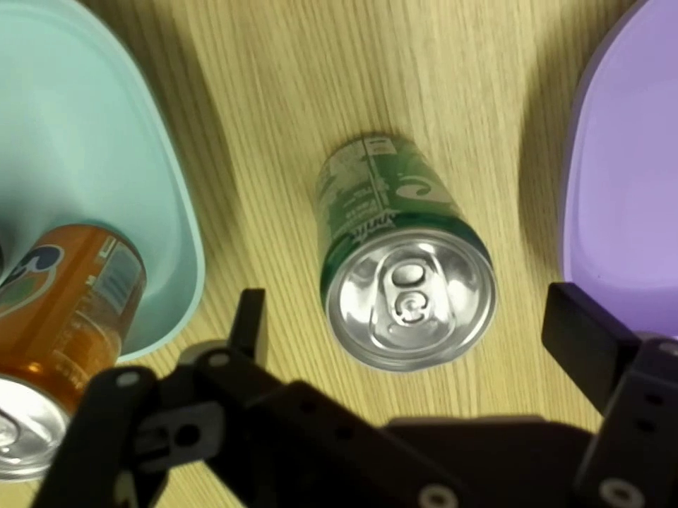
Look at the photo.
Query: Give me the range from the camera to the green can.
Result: 0.157 metres
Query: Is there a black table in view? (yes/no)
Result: No
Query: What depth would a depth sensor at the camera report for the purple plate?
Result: 0.261 metres
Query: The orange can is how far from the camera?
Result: 0.176 metres
